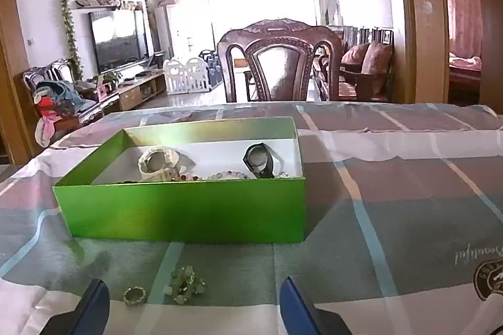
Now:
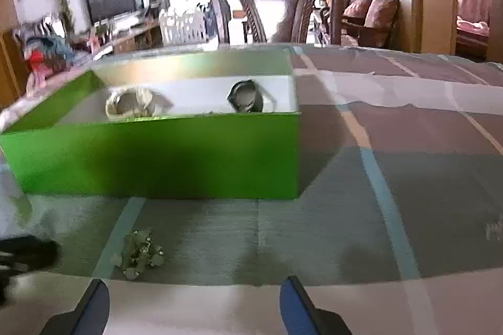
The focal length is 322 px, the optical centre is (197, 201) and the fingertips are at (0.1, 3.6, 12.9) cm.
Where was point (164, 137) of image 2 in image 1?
[194, 194]
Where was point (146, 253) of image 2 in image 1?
[192, 284]
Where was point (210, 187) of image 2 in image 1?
[234, 234]
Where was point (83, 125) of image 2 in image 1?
[124, 181]
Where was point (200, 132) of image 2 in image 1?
[224, 192]
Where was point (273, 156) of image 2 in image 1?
[284, 210]
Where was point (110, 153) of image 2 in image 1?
[149, 206]
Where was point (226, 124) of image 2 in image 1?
[245, 186]
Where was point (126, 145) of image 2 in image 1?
[162, 201]
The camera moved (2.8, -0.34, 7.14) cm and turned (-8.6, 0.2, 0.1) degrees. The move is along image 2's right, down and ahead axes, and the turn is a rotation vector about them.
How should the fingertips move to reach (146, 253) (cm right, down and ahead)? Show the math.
In image 1: (192, 284)
Lens distortion: small
With the camera's turn undone = (192, 284) rotated by (8.6, -0.2, -0.1) degrees = (191, 234)
Parallax in x = 191 - 146 = 45 px
Pixels from centre = 191 - 197 = -6 px
Depth = (focal length * move right - pixels from centre * move ahead) / parallax = (322 * 2.8 - (-6) * 7.14) / 45 = (901.6 - (-42.84)) / 45 = 944.44 / 45 = 21.0 cm
Right of the camera = (x - centre x) * depth / focal length = (146 - 197) * 21.0 / 322 = -3.3 cm
Down from the camera = (y - centre y) * depth / focal length = (253 - 201) * 21.0 / 322 = 3.4 cm
From the fingertips = (right, down, depth) - fingertips = (-3.3, 3.4, 21.0) - (0.1, 3.6, 12.9) = (-3.4, -0.2, 8.1) cm
Between the fingers? no
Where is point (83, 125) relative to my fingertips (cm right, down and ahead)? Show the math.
In image 1: (124, 181)
Lens distortion: too large to triangulate
Depth ~ 23.5 cm
Right of the camera ~ -8.9 cm
Down from the camera ~ -6.0 cm
From the fingertips = (right, down, depth) - fingertips = (-8.9, -6.0, 23.5) - (0.1, 3.6, 12.9) = (-9.0, -9.6, 10.6) cm
Between the fingers? no
